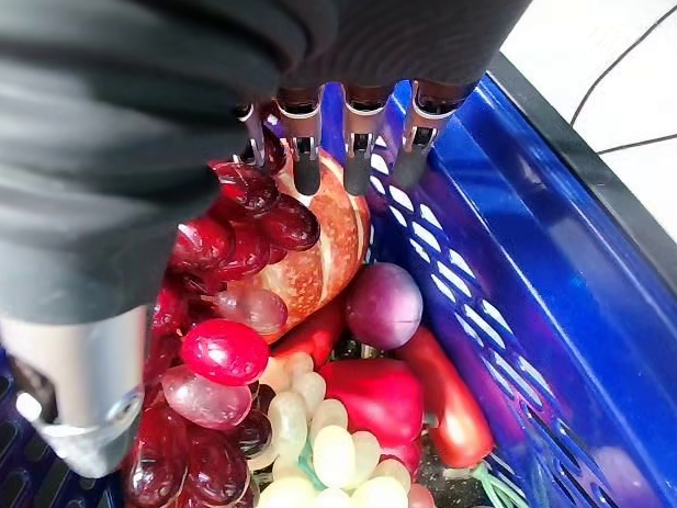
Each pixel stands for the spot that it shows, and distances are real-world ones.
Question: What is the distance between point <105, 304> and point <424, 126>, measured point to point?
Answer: 112 mm

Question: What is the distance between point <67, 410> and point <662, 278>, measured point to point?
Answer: 168 mm

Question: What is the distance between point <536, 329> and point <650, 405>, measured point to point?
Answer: 46 mm

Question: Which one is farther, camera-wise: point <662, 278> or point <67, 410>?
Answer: Point <662, 278>

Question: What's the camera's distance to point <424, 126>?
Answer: 126 mm

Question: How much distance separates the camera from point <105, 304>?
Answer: 51 mm

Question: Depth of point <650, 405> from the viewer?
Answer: 131 mm

